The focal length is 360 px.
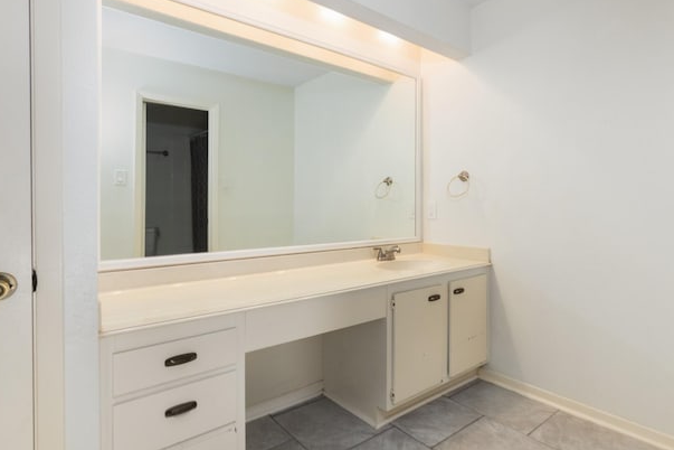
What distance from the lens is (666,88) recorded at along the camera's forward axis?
170 centimetres

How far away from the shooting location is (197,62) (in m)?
1.87

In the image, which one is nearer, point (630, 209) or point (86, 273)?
point (86, 273)

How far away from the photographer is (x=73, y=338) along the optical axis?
1065 mm

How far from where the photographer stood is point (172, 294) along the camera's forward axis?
1519mm

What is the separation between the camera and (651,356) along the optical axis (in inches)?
70.2

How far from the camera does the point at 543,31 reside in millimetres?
2126

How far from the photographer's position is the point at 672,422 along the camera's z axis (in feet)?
5.65

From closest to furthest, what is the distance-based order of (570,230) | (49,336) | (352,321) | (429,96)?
(49,336)
(352,321)
(570,230)
(429,96)

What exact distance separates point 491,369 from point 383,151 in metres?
1.70

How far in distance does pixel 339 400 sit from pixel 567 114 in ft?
6.88

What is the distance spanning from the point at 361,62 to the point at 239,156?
42.1 inches

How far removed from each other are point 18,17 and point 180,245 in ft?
3.41

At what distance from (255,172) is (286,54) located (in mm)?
716

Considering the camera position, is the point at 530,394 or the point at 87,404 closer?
the point at 87,404

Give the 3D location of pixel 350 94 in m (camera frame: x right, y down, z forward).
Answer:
(0.10, -0.92, 2.57)

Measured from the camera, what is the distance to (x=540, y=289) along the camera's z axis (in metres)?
2.18

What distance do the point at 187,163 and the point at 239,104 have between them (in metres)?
0.47

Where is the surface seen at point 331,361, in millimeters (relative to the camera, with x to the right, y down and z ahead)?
(-33, 819, 2199)

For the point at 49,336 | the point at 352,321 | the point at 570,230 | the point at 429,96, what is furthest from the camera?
the point at 429,96

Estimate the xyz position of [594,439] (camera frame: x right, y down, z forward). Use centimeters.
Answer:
(129, 107, 180)

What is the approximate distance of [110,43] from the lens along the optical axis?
63.5 inches
